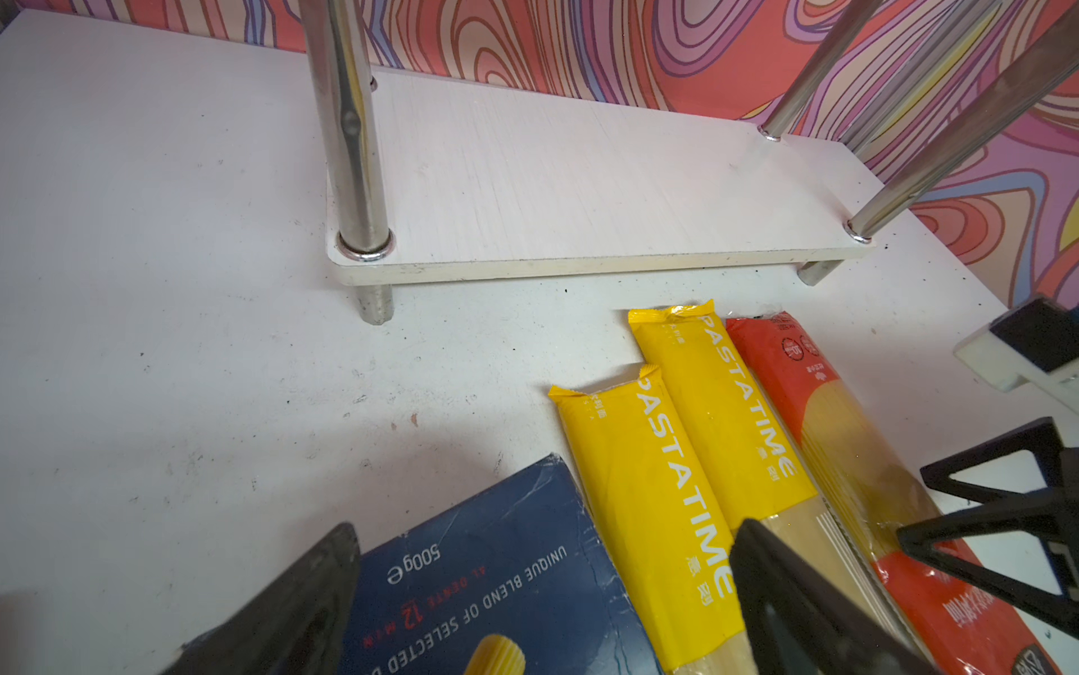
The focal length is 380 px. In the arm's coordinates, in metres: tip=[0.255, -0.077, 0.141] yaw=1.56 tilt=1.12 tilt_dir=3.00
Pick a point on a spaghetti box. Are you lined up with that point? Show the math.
Spaghetti box: at (503, 568)
Going straight down, the gripper lands at: (495, 577)
Gap right in the picture: about 0.003 m
Gap up in the picture: about 0.003 m
Picture right, in the arm's axes = (cos(yaw), sin(yaw)) = (cos(1.56), sin(1.56)) = (0.011, 1.000)
Picture up, in the arm's axes = (-sin(yaw), cos(yaw)) = (-1.000, 0.011)
Move = gap right * picture right + gap up * picture up = 0.003 * (0.011, 1.000) + 0.003 * (-1.000, 0.011) = (-0.003, 0.003) m
Goal = tip + move = (0.255, -0.077) + (-0.003, 0.003) = (0.252, -0.074) m
Length of the move = sqrt((-0.003)^2 + 0.003^2) = 0.004 m
Lined up (within 0.02 m)? 0.004 < 0.02, so yes
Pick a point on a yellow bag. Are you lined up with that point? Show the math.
Yellow bag: at (758, 479)
Going straight down, the gripper lands at: (495, 577)
Gap right in the picture: about 0.179 m
Gap up in the picture: about 0.059 m
Picture right, in the arm's axes = (cos(yaw), sin(yaw)) = (cos(1.56), sin(1.56)) = (0.011, 1.000)
Picture up, in the arm's axes = (-sin(yaw), cos(yaw)) = (-1.000, 0.011)
Move = gap right * picture right + gap up * picture up = 0.179 * (0.011, 1.000) + 0.059 * (-1.000, 0.011) = (-0.057, 0.180) m
Goal = tip + move = (0.255, -0.077) + (-0.057, 0.180) = (0.198, 0.103) m
Length of the move = sqrt((-0.057)^2 + 0.180^2) = 0.189 m
Lined up (within 0.02 m)? 0.189 >= 0.02, so no
